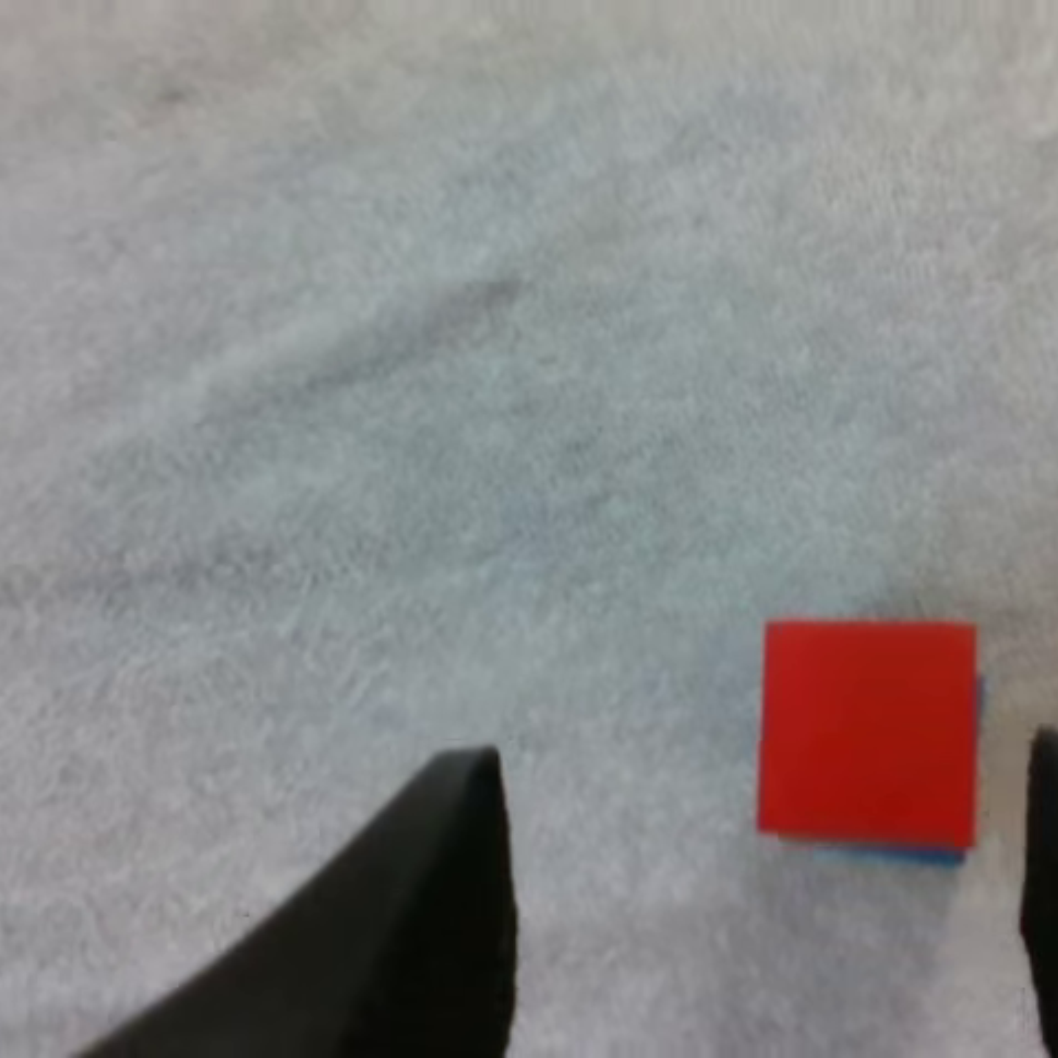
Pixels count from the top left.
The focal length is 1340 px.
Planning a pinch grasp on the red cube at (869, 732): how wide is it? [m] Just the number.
0.039
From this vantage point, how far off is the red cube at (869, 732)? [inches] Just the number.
9.5
